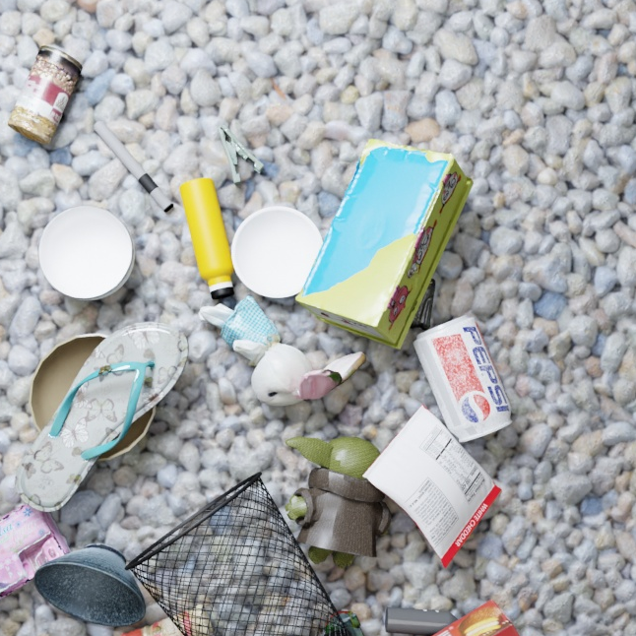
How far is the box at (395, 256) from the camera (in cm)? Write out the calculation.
Edges: (429, 150), (348, 331)
Real size across the line of sight ≈ 23.1 cm
Apparent size = √((429 − 348)² + (331 − 150)²) = 198 px
Focal length ≈ 900 px
Distance = focal length × real size / apparent size = 900 × 23.1 / 198 = 105.0 cm
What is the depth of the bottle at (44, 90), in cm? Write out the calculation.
Edges: (66, 52), (27, 139)
Real size across the line of sight ≈ 11.6 cm
Apparent size = √((66 − 27)² + (139 − 52)²) = 95 px
Distance = focal length × real size / apparent size = 900 × 11.6 / 95 = 109.9 cm
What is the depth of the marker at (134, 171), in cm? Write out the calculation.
Edges: (94, 124), (171, 210)
Real size across the line of sight ≈ 14.3 cm
Apparent size = √((171 − 94)² + (210 − 124)²) = 115 px
Distance = focal length × real size / apparent size = 900 × 14.3 / 115 = 111.9 cm
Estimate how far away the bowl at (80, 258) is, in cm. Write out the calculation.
Edges: (37, 252), (134, 252)
Real size across the line of sight ≈ 11.7 cm
Apparent size = 134 − 37 = 97 px
Distance = focal length × real size / apparent size = 900 × 11.7 / 97 = 108.6 cm
